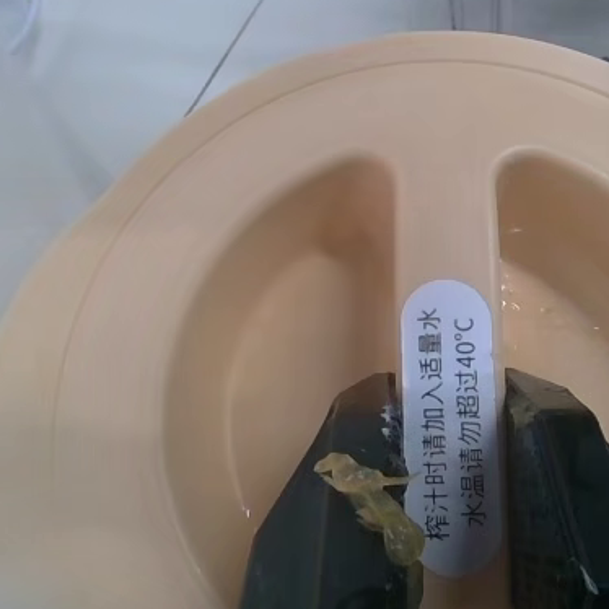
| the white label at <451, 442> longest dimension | 4.3 centimeters |
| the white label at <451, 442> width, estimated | 1.3 centimeters |
